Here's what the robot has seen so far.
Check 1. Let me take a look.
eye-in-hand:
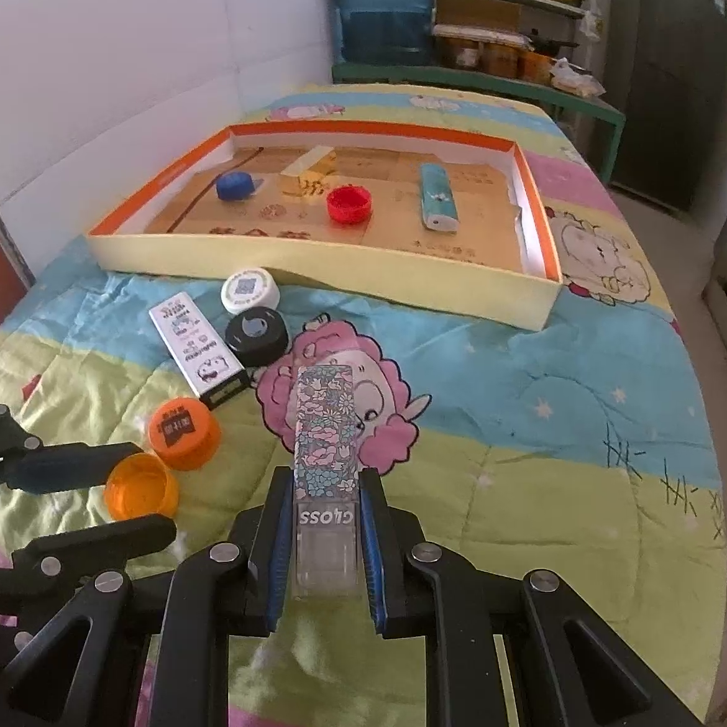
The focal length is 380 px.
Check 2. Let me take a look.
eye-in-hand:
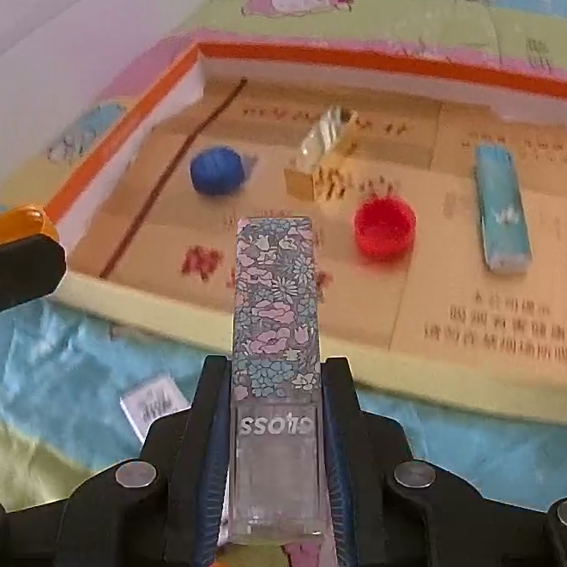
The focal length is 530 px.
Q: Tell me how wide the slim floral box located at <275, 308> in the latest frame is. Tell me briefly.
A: Close to 0.8 in.
